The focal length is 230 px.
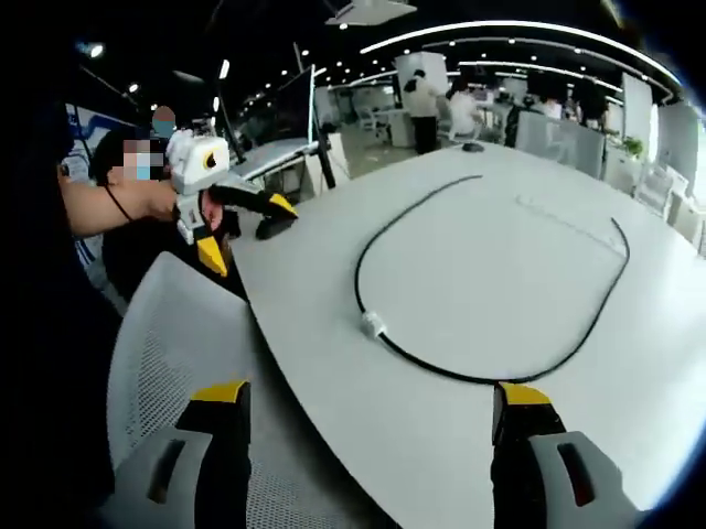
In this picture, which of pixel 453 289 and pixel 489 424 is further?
pixel 453 289

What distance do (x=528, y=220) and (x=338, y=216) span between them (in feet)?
1.301

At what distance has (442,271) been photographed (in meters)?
0.312

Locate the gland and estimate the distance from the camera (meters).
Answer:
[372, 323], 0.245 meters

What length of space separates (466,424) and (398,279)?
0.670 ft

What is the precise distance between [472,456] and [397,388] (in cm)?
10.2

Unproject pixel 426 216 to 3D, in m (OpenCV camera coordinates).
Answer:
(0.120, -0.109, 0.425)

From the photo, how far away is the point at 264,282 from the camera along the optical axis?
36.0cm

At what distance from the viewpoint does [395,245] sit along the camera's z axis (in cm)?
37.4

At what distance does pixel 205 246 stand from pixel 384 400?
0.757ft

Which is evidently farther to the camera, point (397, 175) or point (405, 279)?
point (397, 175)

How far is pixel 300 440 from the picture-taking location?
0.181 metres

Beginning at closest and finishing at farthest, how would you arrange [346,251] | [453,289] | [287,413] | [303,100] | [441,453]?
[441,453]
[287,413]
[453,289]
[346,251]
[303,100]

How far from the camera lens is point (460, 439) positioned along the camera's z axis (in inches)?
6.09

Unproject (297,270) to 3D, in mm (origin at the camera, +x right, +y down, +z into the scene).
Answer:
(-107, -5, 368)

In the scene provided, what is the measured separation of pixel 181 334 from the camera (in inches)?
8.19

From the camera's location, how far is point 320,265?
368 millimetres

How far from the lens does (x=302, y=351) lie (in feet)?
0.836
